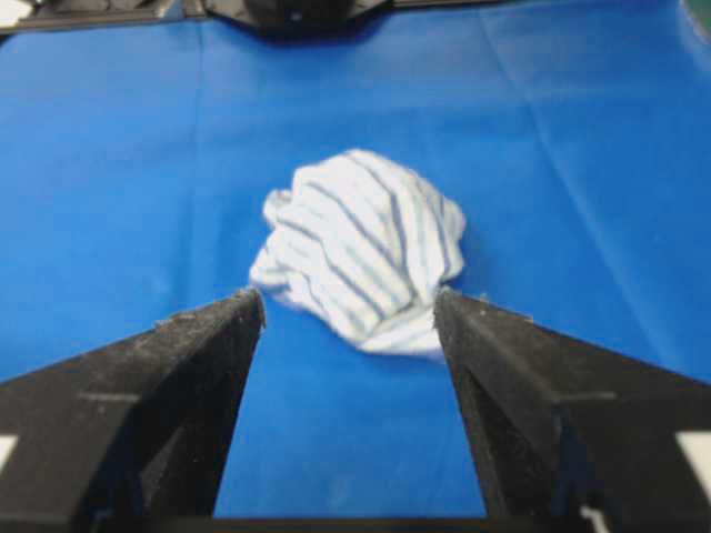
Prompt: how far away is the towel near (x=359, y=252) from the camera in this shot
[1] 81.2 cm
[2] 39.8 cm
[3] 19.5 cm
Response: 2

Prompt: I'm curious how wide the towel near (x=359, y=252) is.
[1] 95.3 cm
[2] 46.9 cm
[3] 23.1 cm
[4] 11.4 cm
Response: 4

